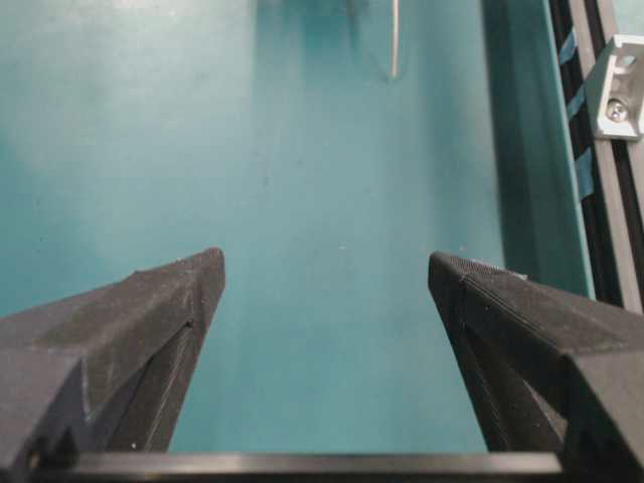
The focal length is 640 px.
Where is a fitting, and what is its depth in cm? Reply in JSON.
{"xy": [617, 96], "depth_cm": 25.0}
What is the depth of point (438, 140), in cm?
28.7
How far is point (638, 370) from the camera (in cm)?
8.8
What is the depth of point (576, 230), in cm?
26.9
